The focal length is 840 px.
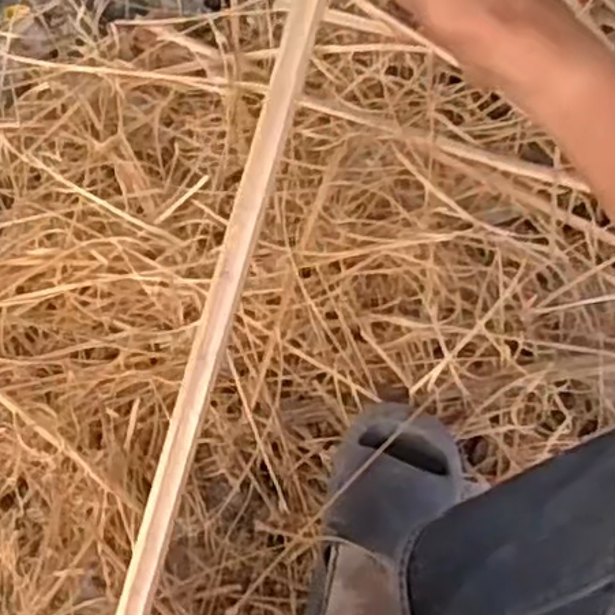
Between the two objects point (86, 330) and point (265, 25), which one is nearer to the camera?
point (86, 330)

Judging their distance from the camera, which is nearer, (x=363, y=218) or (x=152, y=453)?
(x=152, y=453)

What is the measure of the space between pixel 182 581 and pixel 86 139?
498 mm

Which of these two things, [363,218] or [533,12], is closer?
[533,12]

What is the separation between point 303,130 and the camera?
982 millimetres

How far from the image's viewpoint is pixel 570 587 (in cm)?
52.1

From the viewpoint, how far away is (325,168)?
0.944 meters

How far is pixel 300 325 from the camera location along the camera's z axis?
87.1cm

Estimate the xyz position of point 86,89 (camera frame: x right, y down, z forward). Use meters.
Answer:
(-0.257, -0.251, 0.965)

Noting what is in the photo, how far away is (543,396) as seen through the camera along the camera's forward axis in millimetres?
865

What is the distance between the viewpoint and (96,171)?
0.922m

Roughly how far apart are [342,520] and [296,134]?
0.439m

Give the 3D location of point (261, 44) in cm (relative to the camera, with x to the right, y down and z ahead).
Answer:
(-6.0, -30.7, 102.0)

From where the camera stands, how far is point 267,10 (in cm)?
103.4

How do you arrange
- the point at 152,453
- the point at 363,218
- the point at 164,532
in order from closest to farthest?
1. the point at 164,532
2. the point at 152,453
3. the point at 363,218

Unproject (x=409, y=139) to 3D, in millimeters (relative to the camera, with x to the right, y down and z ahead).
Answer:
(106, -181, 970)

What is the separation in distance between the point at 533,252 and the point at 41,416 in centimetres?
53.9

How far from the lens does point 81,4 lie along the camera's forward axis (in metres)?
1.008

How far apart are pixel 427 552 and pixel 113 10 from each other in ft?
2.416

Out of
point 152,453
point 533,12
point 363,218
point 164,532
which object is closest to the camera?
point 164,532

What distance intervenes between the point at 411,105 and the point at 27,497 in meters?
0.607

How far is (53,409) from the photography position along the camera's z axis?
79.5 cm

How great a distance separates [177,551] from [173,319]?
23.1 cm
